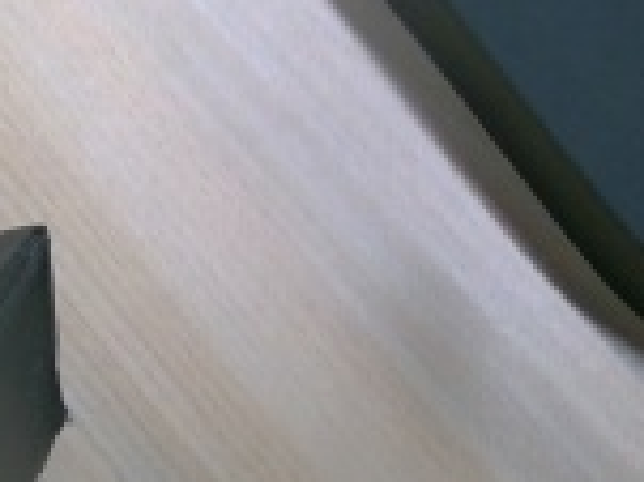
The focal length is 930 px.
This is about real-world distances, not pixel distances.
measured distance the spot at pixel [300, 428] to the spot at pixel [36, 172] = 6.4 centimetres.
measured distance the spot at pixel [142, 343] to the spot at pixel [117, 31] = 5.5 centimetres.
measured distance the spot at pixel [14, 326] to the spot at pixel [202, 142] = 8.0 centimetres.
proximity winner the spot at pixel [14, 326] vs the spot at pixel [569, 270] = The spot at pixel [14, 326].
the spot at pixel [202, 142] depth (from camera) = 16.2 centimetres.
